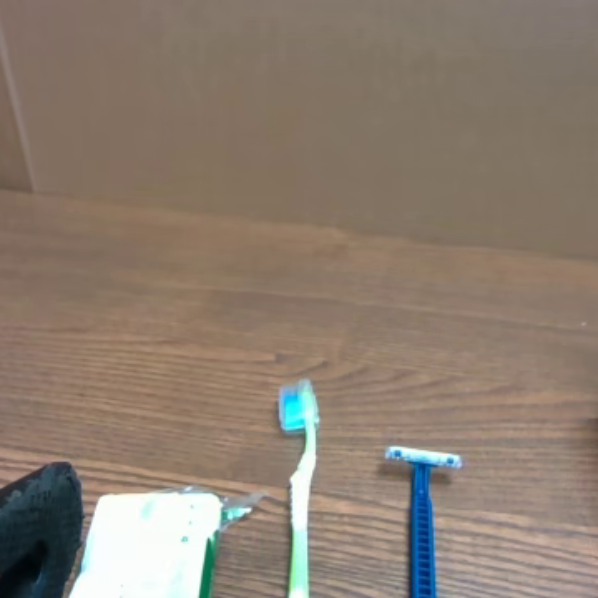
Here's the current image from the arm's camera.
Question: Which side edge of the image is the green toothbrush located at x=299, y=409 not nearer to than the blue razor located at x=427, y=459, left or right?
Answer: Right

Question: Cutting away the image from the top down, is the green-white soap packet located at x=151, y=548 gone before the green toothbrush located at x=299, y=409?
Answer: No

Question: Hauling the blue razor located at x=427, y=459 over to the green toothbrush located at x=299, y=409, which side of the blue razor located at x=427, y=459 is the trailing side, left or right?
Answer: Right

Question: If the green-white soap packet located at x=151, y=548 were put where the green toothbrush located at x=299, y=409 is and the green toothbrush located at x=299, y=409 where the green-white soap packet located at x=151, y=548 is, would the green toothbrush located at x=299, y=409 be moving away from the camera?
Answer: No

Question: Does `assert z(the green toothbrush located at x=299, y=409) <= z(the green-white soap packet located at x=151, y=548)` pass, with z the distance along the camera's optical axis?
Answer: No

